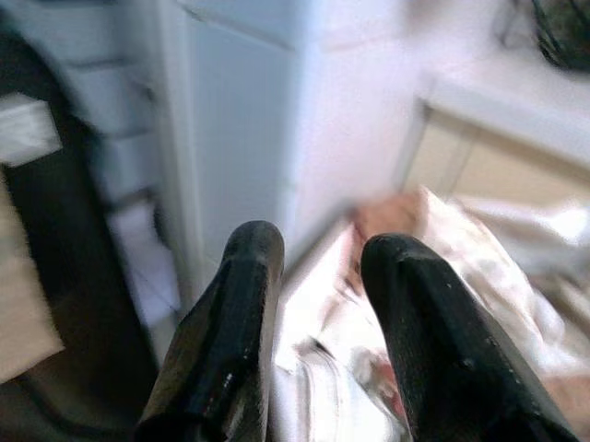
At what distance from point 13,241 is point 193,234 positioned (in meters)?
0.161

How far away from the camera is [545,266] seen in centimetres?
33.6

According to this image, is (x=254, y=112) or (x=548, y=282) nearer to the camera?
(x=254, y=112)

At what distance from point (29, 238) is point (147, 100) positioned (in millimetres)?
172

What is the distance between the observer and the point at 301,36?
0.222 meters

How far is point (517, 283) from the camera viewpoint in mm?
319

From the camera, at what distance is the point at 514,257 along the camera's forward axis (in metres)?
0.343

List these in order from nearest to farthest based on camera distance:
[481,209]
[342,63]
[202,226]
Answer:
[342,63] → [481,209] → [202,226]

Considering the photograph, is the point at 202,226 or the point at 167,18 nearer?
the point at 167,18

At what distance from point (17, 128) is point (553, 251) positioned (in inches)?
18.48

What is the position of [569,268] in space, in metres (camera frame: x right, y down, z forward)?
(0.245, 0.046, 0.331)

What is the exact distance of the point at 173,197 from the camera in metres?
0.398

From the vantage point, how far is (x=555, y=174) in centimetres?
36.4

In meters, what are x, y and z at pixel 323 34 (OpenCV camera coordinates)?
(0.017, -0.113, 0.230)

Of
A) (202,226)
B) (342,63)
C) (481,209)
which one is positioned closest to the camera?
(342,63)

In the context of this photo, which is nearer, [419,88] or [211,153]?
[211,153]

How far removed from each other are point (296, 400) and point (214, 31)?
0.843ft

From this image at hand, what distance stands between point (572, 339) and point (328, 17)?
0.921 ft

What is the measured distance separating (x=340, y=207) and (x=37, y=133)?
0.287m

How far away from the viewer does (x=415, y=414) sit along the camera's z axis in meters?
0.070

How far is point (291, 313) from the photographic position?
278 mm

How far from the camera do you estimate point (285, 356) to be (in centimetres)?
25.5

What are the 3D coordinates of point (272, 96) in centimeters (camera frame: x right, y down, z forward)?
(-1.6, -8.2, 25.5)
